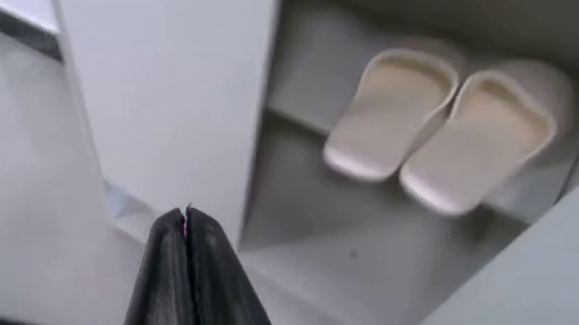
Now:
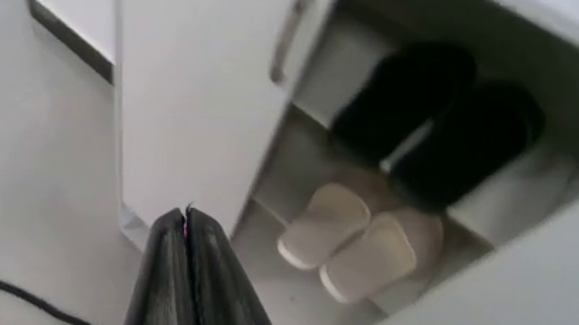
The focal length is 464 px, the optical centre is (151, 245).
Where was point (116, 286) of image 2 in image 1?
[119, 290]
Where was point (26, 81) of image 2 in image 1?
out of view
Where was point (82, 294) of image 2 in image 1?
[78, 309]
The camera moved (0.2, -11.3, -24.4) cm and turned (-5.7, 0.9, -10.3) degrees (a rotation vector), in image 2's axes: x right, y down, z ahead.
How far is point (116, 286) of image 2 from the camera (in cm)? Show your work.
Same point in image 1: (119, 290)
Lens distortion: small
Without the rotation = (119, 290) rotated by (5.7, -0.9, 10.3) degrees = (108, 237)
Parallax in y = 237 - 286 = -49 px
Pixels from centre = 237 - 245 = -8 px
Depth = (focal length * move down - pixels from centre * move ahead) / parallax = (464 * (-11.3) - (-8) * (-24.4)) / (-49) = (-5243.2 - 195.2) / (-49) = -5438.4 / (-49) = 111.0 cm
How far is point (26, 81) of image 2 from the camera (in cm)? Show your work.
Same point in image 1: out of view, so can't triangulate
Depth ≈ 137.7 cm
